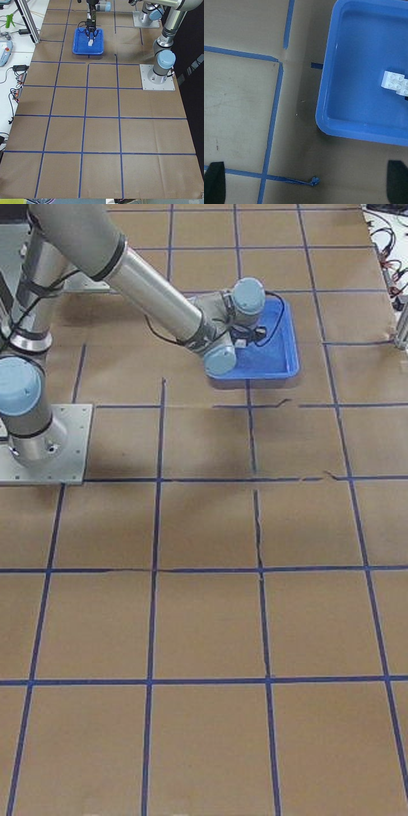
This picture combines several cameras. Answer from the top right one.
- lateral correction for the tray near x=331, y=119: Right.
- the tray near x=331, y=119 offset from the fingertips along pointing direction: 14 in.
